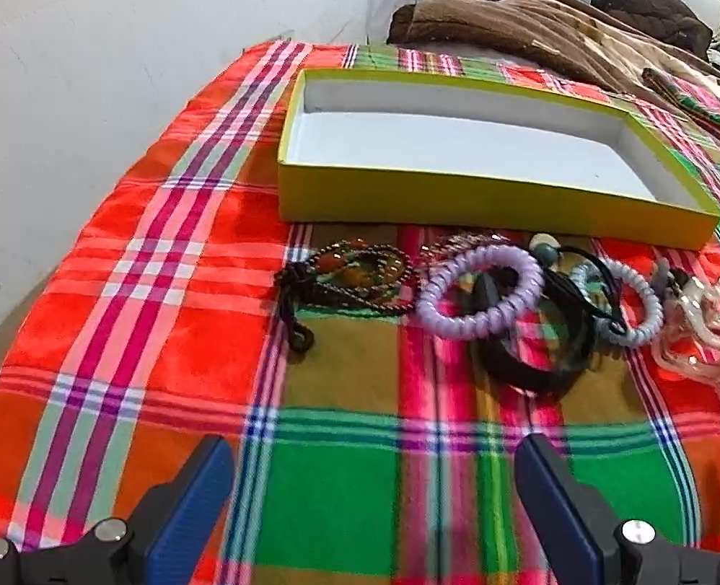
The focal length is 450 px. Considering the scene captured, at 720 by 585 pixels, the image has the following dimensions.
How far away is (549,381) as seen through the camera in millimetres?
153

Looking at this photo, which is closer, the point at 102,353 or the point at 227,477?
the point at 227,477

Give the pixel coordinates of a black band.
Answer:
(522, 360)

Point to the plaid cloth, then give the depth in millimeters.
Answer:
[348,475], 134 millimeters

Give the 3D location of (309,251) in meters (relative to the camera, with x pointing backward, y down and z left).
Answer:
(-0.206, -0.019, 0.024)

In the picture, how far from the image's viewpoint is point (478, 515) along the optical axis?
126 millimetres

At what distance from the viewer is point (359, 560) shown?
0.115 metres

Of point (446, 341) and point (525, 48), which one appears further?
point (525, 48)

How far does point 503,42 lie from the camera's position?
507mm

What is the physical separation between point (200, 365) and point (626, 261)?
0.738 feet

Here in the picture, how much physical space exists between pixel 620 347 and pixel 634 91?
65.0cm

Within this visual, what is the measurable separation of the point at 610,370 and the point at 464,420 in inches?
3.01

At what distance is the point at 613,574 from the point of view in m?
0.057

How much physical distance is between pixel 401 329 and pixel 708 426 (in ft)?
0.486

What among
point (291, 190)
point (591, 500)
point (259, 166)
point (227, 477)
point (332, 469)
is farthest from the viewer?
point (259, 166)

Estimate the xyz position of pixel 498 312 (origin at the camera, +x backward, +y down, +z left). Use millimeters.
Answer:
(-156, 7, -50)

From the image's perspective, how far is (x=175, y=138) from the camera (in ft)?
0.906

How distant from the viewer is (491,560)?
4.50 inches

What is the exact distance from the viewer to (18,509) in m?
0.108
